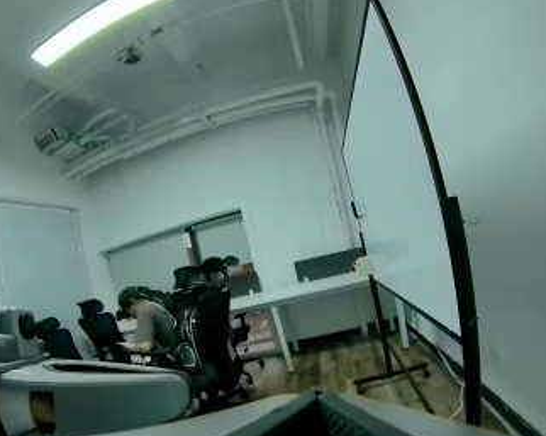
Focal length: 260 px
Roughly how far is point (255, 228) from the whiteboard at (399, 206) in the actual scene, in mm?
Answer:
They're about 2326 millimetres apart.
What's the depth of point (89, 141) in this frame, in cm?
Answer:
It's 309.3 centimetres away.
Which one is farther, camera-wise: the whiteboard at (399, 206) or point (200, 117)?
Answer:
Point (200, 117) sits farther back.
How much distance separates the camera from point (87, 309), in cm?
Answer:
Roughly 242.0 centimetres from the viewpoint.
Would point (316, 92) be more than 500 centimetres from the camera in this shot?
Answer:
no
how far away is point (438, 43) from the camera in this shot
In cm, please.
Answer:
Depth: 101.3 centimetres.
